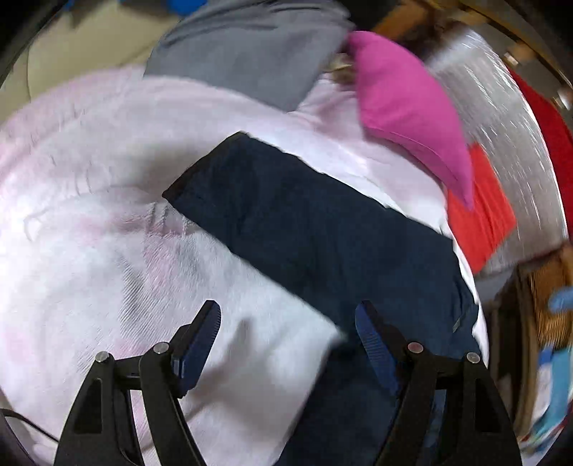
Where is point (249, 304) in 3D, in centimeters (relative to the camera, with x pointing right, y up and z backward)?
(-2.6, -4.2, -15.1)

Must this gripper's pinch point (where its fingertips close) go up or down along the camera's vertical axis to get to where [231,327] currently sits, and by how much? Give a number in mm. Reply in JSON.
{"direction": "down", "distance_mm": 20}

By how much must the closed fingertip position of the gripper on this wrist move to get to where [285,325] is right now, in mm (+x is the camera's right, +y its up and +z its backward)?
(-1, -25, -28)

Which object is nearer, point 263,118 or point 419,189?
point 263,118

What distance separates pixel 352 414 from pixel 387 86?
0.393 metres

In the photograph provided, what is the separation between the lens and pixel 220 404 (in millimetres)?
113

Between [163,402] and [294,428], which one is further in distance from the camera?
[294,428]

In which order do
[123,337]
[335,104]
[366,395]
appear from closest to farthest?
[123,337] < [366,395] < [335,104]

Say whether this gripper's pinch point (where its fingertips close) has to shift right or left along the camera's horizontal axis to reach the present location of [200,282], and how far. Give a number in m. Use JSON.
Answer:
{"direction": "left", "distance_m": 0.058}

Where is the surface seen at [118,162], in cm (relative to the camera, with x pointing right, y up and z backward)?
(-14.4, 7.1, -13.7)

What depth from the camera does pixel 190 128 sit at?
0.620 feet

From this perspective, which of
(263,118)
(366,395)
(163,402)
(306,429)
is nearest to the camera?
(163,402)

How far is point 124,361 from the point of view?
6.1 cm

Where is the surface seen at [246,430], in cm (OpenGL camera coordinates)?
(-2.8, -13.0, -11.2)

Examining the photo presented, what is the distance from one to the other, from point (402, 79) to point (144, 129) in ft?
1.139

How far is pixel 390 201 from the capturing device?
36.7 centimetres

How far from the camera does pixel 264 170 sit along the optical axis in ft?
0.577

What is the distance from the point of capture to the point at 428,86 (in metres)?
0.235

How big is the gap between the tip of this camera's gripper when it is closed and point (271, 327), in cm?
3.5

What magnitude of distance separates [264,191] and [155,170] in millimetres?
96

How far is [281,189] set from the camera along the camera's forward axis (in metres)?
0.175

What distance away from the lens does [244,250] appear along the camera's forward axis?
0.150m

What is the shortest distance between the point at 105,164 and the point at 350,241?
8.76 inches

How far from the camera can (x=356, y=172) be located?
12.99 inches

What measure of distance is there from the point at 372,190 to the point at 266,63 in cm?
26.5

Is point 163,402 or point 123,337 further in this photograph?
point 123,337

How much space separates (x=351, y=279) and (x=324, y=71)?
37.2 cm
